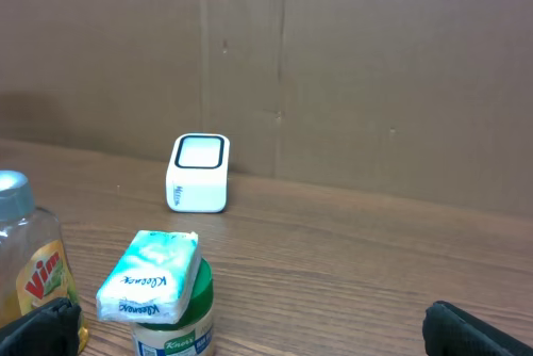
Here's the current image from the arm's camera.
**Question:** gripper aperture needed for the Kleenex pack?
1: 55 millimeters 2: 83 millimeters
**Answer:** 1

